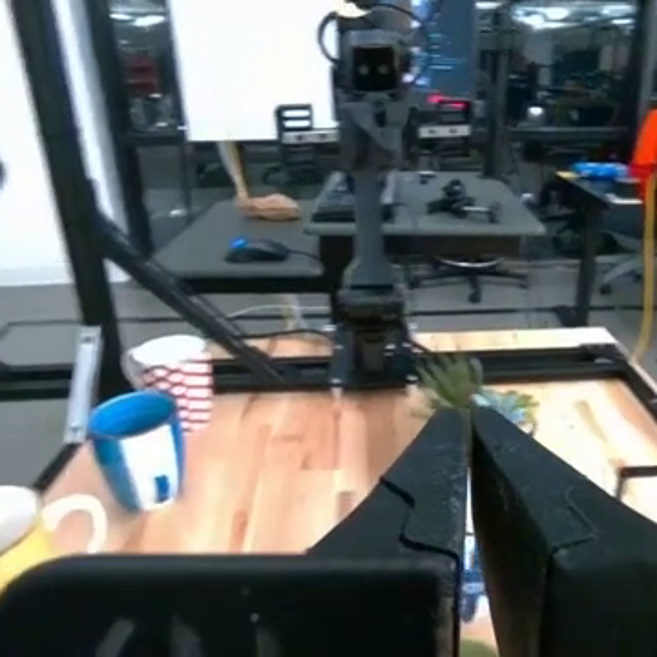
Prompt: To reach the red-patterned mug at (168, 362), which vertical direction in the picture must the blue-and-white mug at (143, 464) travel?
Response: Up

Prompt: For grasp planning: is the width of the blue-and-white mug at (143, 464) less than 30mm?
Response: No

